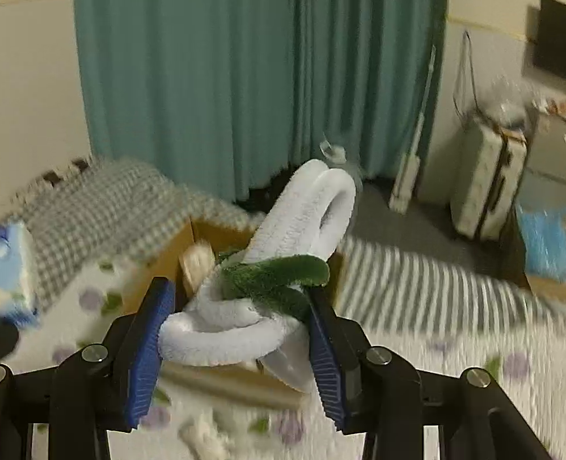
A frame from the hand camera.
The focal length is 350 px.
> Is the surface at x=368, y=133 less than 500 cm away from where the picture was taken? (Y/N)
Y
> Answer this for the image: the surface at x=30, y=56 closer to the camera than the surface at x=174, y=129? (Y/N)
Y
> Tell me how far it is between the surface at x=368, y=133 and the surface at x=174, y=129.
Around 134 cm.
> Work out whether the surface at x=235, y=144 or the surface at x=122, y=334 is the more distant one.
The surface at x=235, y=144 is the farther one.
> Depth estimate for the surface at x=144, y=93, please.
Around 104 cm.
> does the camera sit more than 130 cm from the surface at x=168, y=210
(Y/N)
N
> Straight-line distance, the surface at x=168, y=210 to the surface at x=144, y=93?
Looks like 60 cm.
